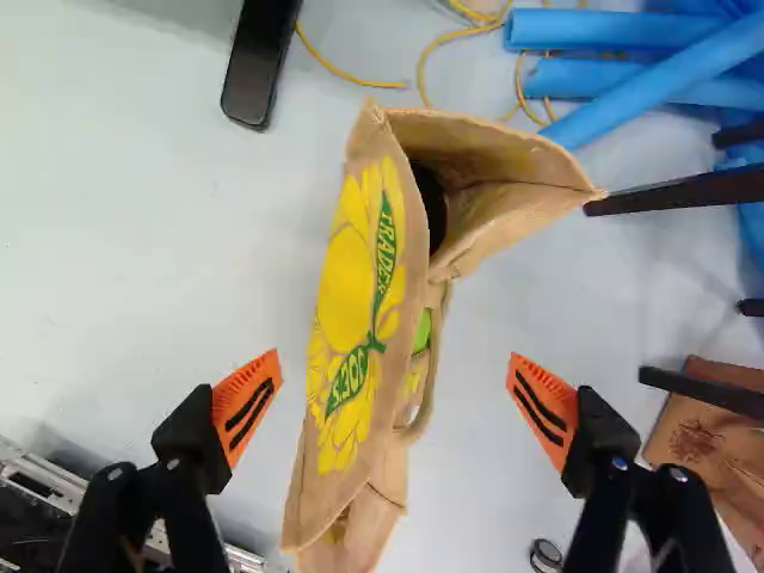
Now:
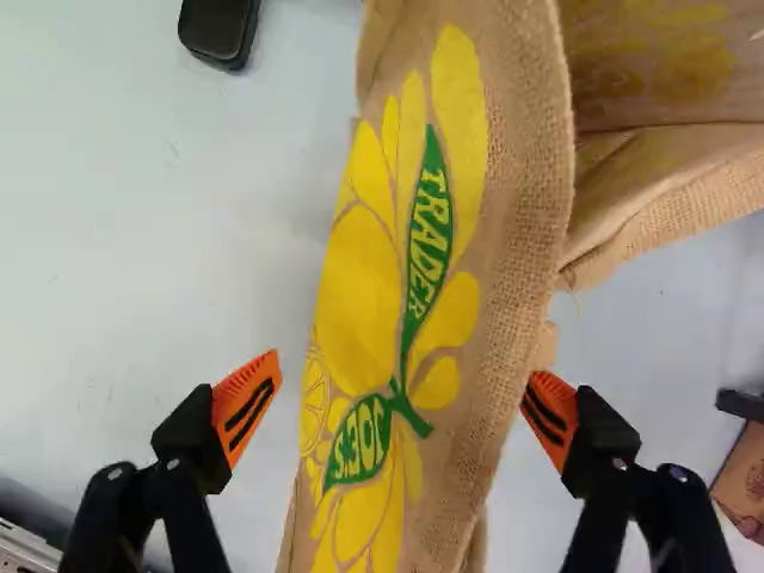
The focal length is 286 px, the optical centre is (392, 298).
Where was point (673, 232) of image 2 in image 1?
[500, 245]
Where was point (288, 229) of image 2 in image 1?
[296, 242]
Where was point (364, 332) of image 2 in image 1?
[352, 308]
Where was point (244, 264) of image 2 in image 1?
[263, 268]
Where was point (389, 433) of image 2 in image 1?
[367, 364]
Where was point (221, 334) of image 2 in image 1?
[245, 321]
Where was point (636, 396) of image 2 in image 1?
[570, 372]
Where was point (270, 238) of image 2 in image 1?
[283, 248]
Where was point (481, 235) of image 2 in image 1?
[404, 247]
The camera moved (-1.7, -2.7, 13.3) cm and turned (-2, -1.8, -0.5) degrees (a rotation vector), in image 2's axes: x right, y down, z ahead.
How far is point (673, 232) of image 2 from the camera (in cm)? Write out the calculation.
Same point in image 1: (500, 245)
Lens distortion: small
Corrected for the turn = (500, 245) rotated by (2, 1.8, 0.5) degrees = (512, 235)
Shift in x = 512 - 673 = -161 px
Pixels from centre = 512 - 392 = 120 px
Depth = (focal length * move right - pixels from centre * move ahead) / shift = (286 * (-1.7) - 120 * 13.3) / (-161) = (-486.2 - 1596) / (-161) = -2082.2 / (-161) = 12.9 cm
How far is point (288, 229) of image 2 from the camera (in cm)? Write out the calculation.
Same point in image 1: (296, 242)
Lens distortion: small
Corrected for the turn = (296, 242) rotated by (2, 1.8, 0.5) degrees = (306, 231)
Shift in x = 306 - 288 = 18 px
Pixels from centre = 306 - 392 = -86 px
Depth = (focal length * move right - pixels from centre * move ahead) / shift = (286 * (-1.7) - (-86) * 13.3) / 18 = (-486.2 - (-1143.8)) / 18 = 657.6 / 18 = 36.5 cm
